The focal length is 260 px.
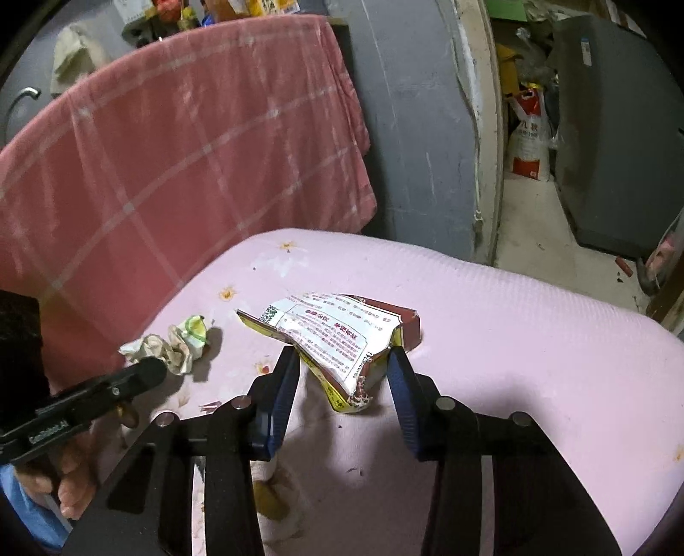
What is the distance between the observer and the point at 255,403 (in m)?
0.078

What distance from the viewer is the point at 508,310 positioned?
0.425 ft

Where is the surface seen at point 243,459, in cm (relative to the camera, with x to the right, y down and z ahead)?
(-2.5, 4.6, 5.5)

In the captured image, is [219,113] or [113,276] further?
[219,113]

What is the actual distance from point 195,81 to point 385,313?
28.3 cm

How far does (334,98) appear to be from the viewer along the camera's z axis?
342 mm

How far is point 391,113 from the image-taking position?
0.432 m

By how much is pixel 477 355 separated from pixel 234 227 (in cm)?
28.3

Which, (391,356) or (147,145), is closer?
(391,356)

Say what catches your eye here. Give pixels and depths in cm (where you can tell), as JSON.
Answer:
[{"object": "cushion", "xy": [513, 325], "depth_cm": 12.2}, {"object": "wrapper", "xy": [334, 329]}]

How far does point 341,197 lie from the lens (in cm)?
42.8

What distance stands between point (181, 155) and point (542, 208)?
126.0cm

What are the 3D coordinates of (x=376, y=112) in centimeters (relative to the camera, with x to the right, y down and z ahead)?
(7.6, -34.8, 44.5)

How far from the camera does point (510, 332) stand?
12.0 centimetres

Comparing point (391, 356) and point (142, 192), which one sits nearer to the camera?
point (391, 356)

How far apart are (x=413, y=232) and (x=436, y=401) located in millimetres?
607

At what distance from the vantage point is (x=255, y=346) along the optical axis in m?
0.157

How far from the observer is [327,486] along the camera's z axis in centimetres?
9.7
